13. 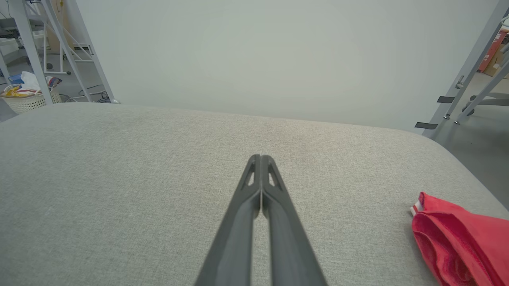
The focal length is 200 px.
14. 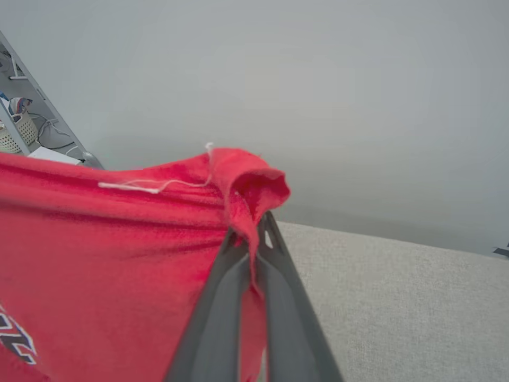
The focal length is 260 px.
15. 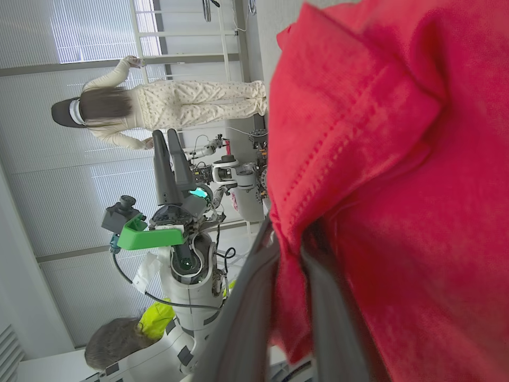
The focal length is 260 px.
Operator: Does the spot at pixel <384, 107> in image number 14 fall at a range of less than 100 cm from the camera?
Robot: yep
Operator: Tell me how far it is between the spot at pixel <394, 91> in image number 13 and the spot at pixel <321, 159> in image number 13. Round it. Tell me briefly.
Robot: Close to 42 cm.
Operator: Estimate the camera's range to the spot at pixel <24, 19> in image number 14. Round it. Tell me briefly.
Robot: 48 cm.
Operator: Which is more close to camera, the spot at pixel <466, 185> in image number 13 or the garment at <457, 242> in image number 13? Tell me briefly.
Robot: Going with the garment at <457, 242> in image number 13.
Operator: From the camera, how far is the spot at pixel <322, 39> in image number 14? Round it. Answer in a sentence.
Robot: That's 36 cm.
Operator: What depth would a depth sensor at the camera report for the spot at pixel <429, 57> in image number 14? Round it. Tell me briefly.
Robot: 33 cm, roughly.
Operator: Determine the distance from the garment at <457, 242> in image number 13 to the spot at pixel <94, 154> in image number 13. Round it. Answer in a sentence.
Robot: I'd say 50 cm.
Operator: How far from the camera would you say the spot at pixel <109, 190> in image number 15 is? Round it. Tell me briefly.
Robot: Close to 269 cm.
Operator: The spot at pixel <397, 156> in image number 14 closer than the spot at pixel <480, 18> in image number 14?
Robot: nope
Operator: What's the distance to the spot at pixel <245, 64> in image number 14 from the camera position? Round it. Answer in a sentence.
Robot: It's about 42 cm away.
